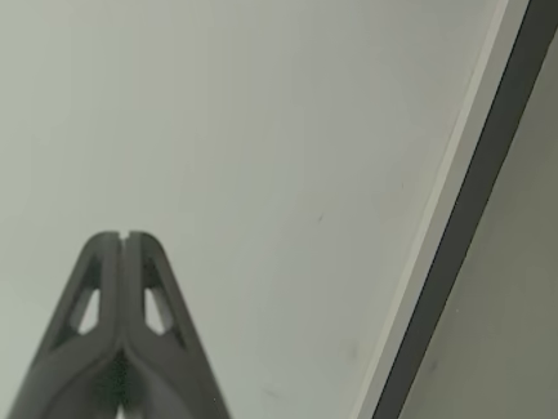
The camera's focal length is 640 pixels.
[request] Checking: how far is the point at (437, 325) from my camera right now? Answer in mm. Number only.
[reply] 893
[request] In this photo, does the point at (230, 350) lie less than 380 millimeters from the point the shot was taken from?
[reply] no
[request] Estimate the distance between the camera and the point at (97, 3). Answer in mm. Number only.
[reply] 578
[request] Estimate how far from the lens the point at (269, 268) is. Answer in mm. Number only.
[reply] 783
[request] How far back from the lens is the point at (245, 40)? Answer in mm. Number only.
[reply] 639
